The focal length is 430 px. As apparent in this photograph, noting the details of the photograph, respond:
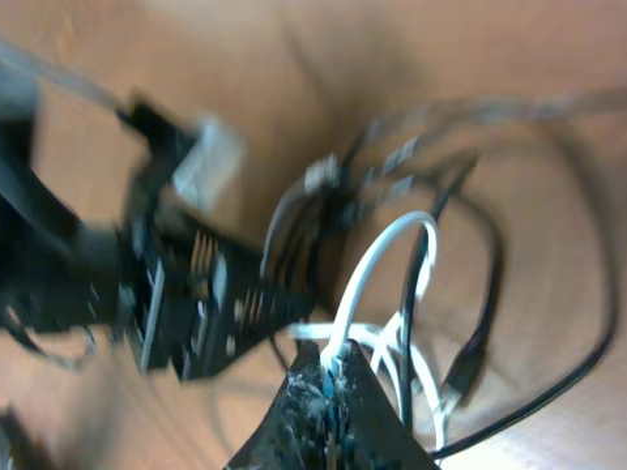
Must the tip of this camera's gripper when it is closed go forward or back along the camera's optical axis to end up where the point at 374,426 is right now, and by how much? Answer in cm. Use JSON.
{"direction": "back", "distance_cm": 3.4}

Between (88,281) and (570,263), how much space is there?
23.4 centimetres

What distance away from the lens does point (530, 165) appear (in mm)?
229

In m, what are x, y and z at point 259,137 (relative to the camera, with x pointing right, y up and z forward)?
(-0.048, 0.087, 0.380)

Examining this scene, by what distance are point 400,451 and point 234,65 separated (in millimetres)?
442

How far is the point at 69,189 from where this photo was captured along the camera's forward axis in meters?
0.623

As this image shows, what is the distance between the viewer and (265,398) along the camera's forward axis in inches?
11.72

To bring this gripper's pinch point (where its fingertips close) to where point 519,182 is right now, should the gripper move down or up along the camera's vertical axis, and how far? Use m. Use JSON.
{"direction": "up", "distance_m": 0.064}

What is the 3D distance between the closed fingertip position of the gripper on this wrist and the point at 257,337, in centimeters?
15.0

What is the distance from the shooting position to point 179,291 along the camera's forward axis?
0.204 m

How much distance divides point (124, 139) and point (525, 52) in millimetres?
483

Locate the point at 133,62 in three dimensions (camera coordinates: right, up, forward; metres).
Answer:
(-0.257, 0.248, 0.605)

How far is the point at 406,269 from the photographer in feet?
0.848

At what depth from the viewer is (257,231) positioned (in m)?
0.348

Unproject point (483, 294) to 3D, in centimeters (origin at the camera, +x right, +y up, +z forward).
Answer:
(9.2, -3.2, 22.6)

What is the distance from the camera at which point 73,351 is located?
0.484 m

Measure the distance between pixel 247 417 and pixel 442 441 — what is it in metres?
0.143

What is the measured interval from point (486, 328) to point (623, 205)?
8.8 centimetres

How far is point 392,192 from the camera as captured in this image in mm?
279

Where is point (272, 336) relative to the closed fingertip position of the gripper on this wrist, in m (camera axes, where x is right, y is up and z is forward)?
(-0.025, -0.025, 0.155)

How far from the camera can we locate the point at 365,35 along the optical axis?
0.332 metres

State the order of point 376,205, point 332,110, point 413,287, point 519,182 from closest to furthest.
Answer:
1. point 519,182
2. point 413,287
3. point 376,205
4. point 332,110

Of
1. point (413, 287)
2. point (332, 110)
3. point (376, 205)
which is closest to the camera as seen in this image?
point (413, 287)

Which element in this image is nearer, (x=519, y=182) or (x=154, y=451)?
(x=519, y=182)

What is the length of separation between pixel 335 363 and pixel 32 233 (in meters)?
0.161

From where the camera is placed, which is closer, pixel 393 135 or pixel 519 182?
pixel 519 182

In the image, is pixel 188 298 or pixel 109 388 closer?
pixel 188 298
